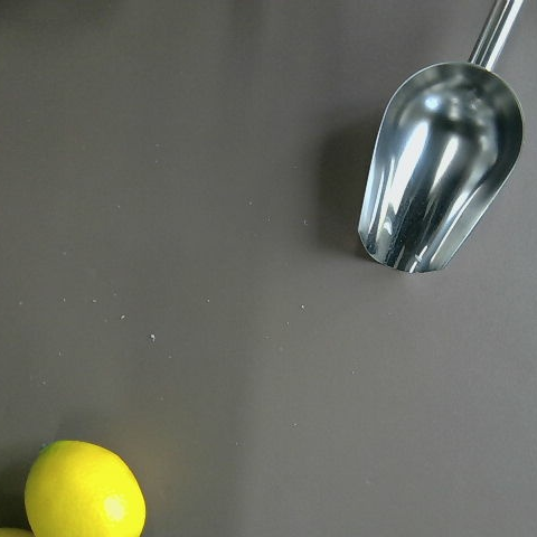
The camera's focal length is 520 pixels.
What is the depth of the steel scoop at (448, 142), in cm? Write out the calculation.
True span ≈ 17.9 cm
Opposite edges: (409, 272), (483, 27)
Span in pixels = sqrt((483 - 409)^2 + (272 - 27)^2) = 256 px
Depth = focal length * true span / span in pixels = 520 * 17.9 / 256 = 36.4 cm
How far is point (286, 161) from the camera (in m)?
0.396
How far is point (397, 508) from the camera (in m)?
0.386
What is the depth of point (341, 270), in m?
0.393
